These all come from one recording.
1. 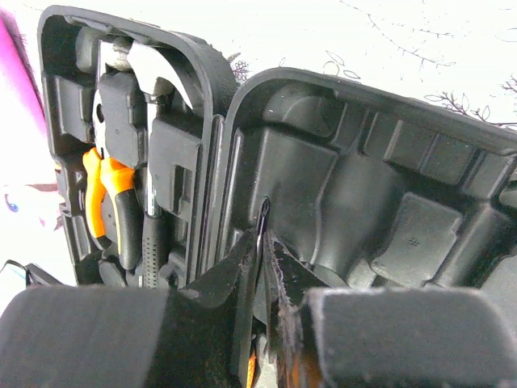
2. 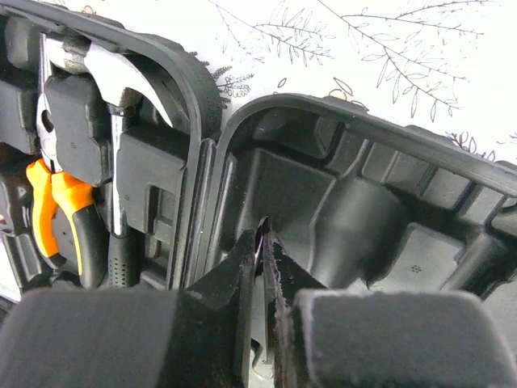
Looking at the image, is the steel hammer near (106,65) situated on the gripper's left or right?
left
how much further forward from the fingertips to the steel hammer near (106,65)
around 1.8 in
